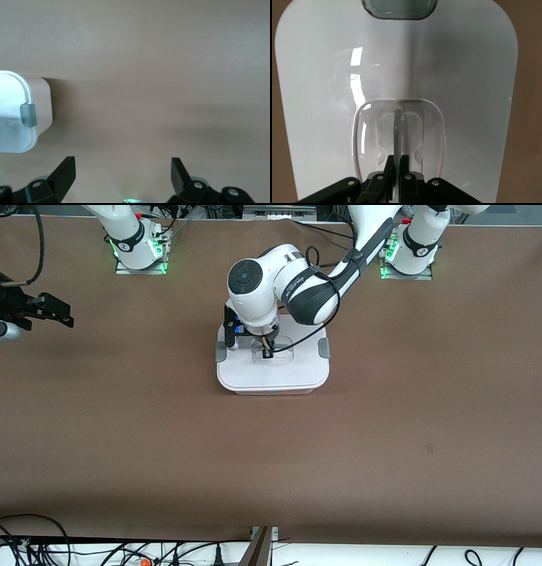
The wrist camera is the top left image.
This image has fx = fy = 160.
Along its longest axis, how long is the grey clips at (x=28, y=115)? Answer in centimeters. 6.6
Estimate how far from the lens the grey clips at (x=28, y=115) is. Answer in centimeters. 44.4
